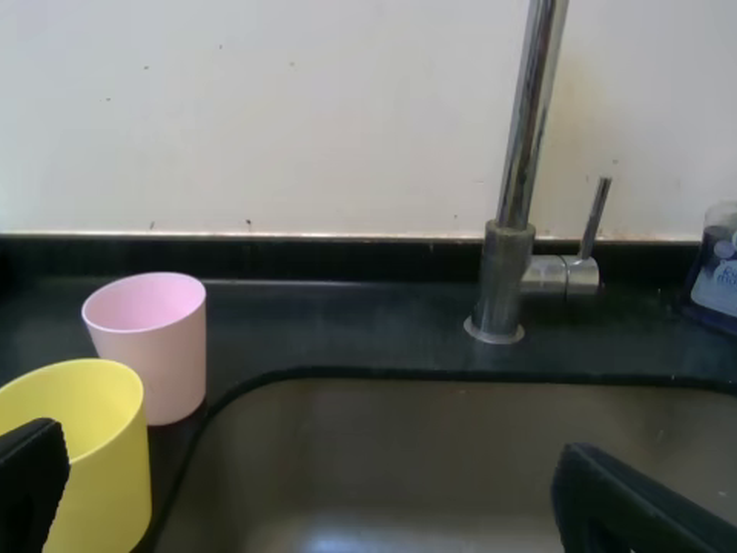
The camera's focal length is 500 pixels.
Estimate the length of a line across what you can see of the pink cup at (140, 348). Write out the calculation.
Real size ≈ 6.6 cm
Opposite edges: (95, 348), (204, 348)
Size in the image = 204 − 95 = 109 px
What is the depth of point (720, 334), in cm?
40.4
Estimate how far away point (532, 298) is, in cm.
44.9
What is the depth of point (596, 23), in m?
0.41
